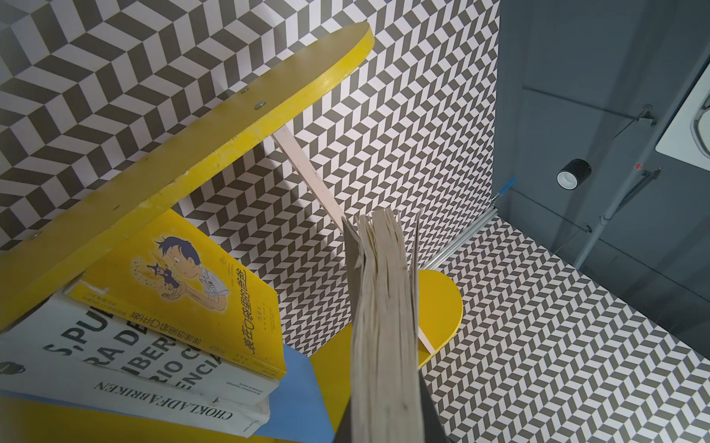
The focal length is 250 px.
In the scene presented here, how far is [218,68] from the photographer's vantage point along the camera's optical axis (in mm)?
331

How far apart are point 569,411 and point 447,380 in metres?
0.302

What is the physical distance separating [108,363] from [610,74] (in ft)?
8.357

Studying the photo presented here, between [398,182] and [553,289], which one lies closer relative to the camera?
[398,182]

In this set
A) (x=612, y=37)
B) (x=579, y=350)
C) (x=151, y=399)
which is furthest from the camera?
(x=612, y=37)

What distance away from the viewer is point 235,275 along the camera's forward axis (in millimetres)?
333

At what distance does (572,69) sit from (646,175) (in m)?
0.911

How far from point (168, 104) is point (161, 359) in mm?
293

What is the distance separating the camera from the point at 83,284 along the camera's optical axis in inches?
6.90

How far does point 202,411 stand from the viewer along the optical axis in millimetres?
271

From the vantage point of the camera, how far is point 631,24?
57.15 inches

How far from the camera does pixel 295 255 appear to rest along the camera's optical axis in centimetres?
57.2

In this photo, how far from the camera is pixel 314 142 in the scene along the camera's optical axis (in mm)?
451

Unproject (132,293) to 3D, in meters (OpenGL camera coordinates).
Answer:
(-0.194, -0.044, -0.199)

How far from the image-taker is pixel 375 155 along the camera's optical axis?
0.544 metres

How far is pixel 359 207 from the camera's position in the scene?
591mm

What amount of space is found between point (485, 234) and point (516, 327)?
1.037 ft

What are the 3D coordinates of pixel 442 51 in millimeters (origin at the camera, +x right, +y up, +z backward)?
(145, 357, -511)

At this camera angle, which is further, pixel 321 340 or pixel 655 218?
pixel 655 218

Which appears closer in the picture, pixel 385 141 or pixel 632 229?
pixel 385 141

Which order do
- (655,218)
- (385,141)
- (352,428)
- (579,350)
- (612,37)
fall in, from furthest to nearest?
1. (655,218)
2. (612,37)
3. (579,350)
4. (385,141)
5. (352,428)

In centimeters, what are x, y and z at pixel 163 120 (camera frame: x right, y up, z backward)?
(-27.7, 14.3, -32.8)

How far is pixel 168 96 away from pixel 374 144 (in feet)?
1.114
